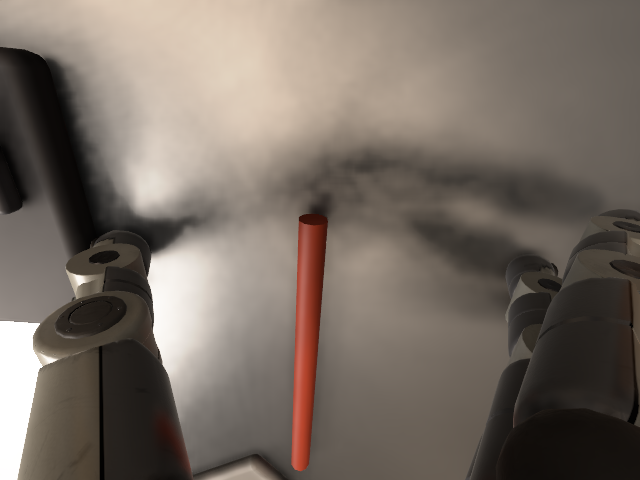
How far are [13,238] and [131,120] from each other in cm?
7.7

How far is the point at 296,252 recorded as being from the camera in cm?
16.0

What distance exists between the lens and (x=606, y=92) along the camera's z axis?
123 mm

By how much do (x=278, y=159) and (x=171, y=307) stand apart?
108 millimetres

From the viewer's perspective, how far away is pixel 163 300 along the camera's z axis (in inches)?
6.92

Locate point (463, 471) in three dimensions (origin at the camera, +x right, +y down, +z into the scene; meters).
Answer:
(0.116, 0.187, 0.249)

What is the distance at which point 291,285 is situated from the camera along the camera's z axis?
0.555 ft

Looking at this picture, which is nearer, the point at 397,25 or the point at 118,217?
the point at 397,25

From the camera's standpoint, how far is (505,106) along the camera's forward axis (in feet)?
0.415

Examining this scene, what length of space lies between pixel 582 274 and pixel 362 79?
9.9cm

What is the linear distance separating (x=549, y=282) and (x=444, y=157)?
0.068m

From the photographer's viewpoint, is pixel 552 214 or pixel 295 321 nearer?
pixel 552 214

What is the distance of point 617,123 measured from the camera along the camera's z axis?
5.06 inches

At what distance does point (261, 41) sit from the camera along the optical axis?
118mm

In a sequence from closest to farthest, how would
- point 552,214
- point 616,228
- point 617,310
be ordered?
1. point 617,310
2. point 616,228
3. point 552,214

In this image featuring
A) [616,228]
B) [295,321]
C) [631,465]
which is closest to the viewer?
[631,465]

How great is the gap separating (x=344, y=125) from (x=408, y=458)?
10.00 inches

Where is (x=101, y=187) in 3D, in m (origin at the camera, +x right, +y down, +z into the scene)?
(-0.103, -0.025, 0.146)

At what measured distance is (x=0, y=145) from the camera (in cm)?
12.0

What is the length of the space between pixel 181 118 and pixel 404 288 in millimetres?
136

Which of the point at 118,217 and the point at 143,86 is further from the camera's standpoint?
the point at 118,217

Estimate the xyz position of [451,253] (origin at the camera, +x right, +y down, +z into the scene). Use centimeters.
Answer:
(6.7, 0.7, 15.8)

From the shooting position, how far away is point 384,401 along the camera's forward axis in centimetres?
21.2
